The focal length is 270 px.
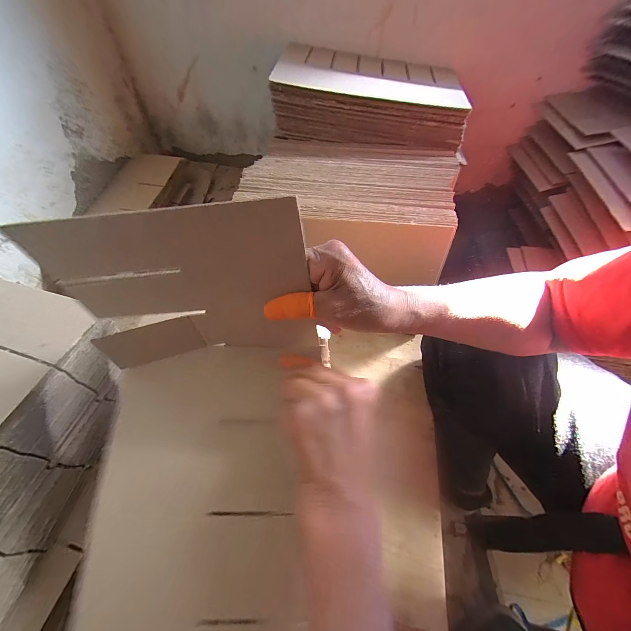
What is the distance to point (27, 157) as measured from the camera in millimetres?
474

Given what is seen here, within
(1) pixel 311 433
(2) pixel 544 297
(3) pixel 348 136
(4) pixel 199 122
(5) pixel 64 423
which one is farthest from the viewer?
(4) pixel 199 122

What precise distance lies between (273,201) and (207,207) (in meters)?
0.042

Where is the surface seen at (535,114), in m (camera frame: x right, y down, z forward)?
(0.504, -0.460, 0.614)

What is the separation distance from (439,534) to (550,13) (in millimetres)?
931

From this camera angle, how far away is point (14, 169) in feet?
1.502

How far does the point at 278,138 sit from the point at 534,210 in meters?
0.733

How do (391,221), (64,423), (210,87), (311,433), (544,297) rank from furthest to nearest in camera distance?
1. (210,87)
2. (391,221)
3. (64,423)
4. (544,297)
5. (311,433)

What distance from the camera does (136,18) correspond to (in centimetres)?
54.1

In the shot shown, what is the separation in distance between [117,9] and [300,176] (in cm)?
52.5

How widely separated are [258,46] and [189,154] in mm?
345

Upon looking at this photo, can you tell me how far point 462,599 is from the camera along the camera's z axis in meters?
0.567

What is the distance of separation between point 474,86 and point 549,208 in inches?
12.31

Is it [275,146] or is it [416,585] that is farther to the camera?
[275,146]

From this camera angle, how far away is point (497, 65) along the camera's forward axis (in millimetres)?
562

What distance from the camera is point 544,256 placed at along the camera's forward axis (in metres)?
0.579

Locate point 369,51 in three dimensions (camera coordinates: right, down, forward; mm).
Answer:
(135, -656, 668)

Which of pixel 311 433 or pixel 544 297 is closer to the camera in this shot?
pixel 311 433

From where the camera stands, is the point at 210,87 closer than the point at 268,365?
No

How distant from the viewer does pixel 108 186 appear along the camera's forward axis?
2.100 feet

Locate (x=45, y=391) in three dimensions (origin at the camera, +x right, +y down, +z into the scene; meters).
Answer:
(-0.272, 0.077, 0.271)

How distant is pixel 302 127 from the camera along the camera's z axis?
1.625 ft

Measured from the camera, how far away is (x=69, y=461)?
0.304 meters
